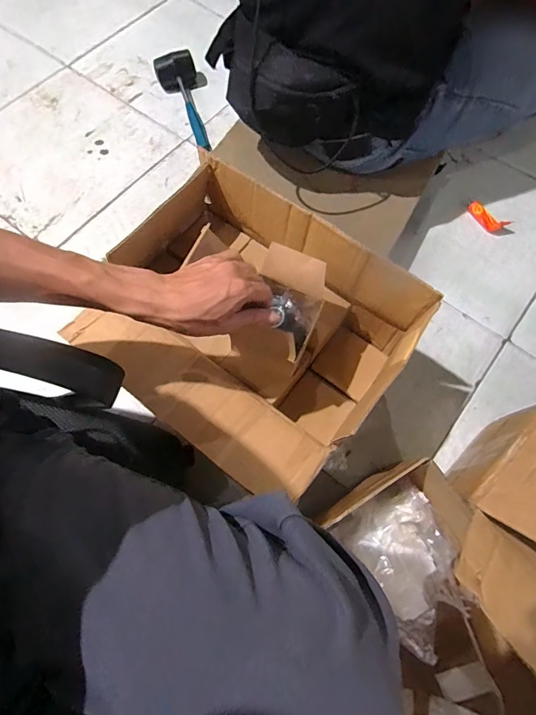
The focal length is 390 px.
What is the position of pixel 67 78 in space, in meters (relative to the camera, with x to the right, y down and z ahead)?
(-0.483, -0.672, 0.931)

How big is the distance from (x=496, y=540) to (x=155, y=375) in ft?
1.462

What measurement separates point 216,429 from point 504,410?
0.489 meters

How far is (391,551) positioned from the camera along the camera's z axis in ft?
1.645

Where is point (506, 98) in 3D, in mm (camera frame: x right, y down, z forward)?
(409, -446, 664)

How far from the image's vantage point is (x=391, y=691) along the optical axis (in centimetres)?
14.9

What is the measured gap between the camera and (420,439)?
63.7cm

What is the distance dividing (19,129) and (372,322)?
0.904 m

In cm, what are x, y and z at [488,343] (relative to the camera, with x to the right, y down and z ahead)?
(40.1, -2.5, 70.3)

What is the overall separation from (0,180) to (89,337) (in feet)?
1.911

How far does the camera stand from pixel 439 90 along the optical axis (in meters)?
0.603

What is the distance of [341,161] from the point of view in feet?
2.231

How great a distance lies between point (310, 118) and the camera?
0.613 metres

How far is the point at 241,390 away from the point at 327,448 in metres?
0.132

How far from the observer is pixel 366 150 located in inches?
25.40

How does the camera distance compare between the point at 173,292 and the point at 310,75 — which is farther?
the point at 310,75

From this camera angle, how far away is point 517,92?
665mm

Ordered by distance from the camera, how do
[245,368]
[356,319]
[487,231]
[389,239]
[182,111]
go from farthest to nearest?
[182,111] > [487,231] > [389,239] > [356,319] > [245,368]

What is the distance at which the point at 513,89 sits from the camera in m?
0.656

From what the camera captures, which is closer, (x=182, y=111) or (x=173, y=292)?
(x=173, y=292)

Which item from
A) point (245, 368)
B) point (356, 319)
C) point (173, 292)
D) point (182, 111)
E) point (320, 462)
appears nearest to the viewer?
point (173, 292)

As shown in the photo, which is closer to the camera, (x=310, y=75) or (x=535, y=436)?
(x=535, y=436)

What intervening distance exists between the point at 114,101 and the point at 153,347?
740 millimetres
